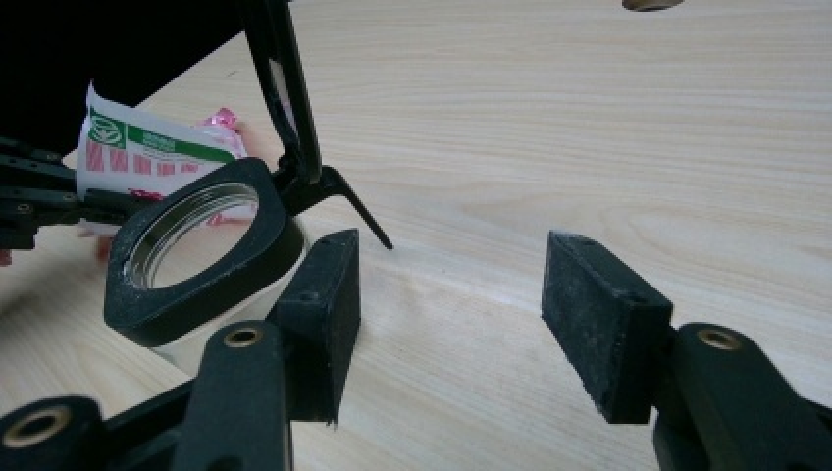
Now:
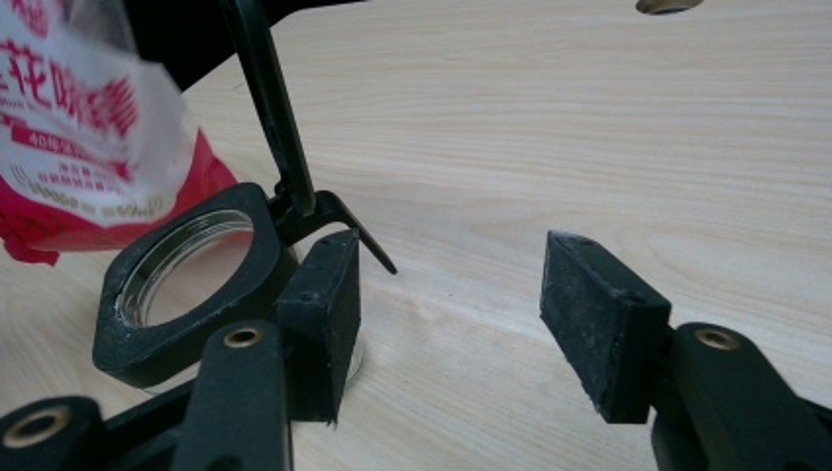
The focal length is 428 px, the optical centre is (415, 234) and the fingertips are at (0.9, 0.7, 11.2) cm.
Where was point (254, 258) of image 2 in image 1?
[260, 225]
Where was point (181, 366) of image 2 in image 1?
[191, 325]
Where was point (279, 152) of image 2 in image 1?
[285, 127]
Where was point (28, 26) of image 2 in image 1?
out of view
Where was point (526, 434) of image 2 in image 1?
[516, 395]
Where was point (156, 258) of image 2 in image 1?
[161, 227]
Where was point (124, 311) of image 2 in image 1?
[132, 275]
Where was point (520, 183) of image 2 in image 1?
[511, 167]
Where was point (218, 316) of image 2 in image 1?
[228, 277]
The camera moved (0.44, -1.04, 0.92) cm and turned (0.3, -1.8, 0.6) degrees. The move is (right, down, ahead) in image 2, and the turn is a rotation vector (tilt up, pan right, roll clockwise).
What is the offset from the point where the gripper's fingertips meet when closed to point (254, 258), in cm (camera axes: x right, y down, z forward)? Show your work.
In image 1: (260, 225)
Lens distortion: small
Corrected for the turn = (260, 225) rotated by (-0.3, 1.8, -0.6) degrees = (275, 229)
Parallax in y = 229 − 258 = -29 px
Pixels from centre = 229 − 234 = -5 px
Depth = (focal length × move down − pixels from centre × move ahead) / parallax = (428 × (-1.04) − (-5) × 0.92) / (-29) = (-445.12 − (-4.6)) / (-29) = -440.52 / (-29) = 15.2 cm
Right of the camera = (x − centre x) × depth / focal length = (254 − 415) × 15.2 / 428 = -5.7 cm
Down from the camera = (y − centre y) × depth / focal length = (258 − 234) × 15.2 / 428 = 0.9 cm
From the fingertips = (right, down, depth) − fingertips = (-5.7, 0.9, 15.2) − (0.9, 0.7, 11.2) = (-6.6, 0.2, 4.0) cm
Between the fingers? no
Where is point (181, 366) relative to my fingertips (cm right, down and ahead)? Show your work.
In image 1: (191, 325)
Lens distortion: small
Corrected for the turn = (191, 325) rotated by (-0.3, 1.8, -0.6) degrees = (209, 328)
Parallax in y = 328 − 366 = -38 px
Pixels from centre = 328 − 234 = 94 px
Depth = (focal length × move down − pixels from centre × move ahead) / parallax = (428 × (-1.04) − 94 × 0.92) / (-38) = (-445.12 − 86.48) / (-38) = -531.6 / (-38) = 14.0 cm
Right of the camera = (x − centre x) × depth / focal length = (181 − 415) × 14.0 / 428 = -7.7 cm
Down from the camera = (y − centre y) × depth / focal length = (366 − 234) × 14.0 / 428 = 4.3 cm
From the fingertips = (right, down, depth) − fingertips = (-7.7, 4.3, 14.0) − (0.9, 0.7, 11.2) = (-8.6, 3.6, 2.8) cm
Between the fingers? no
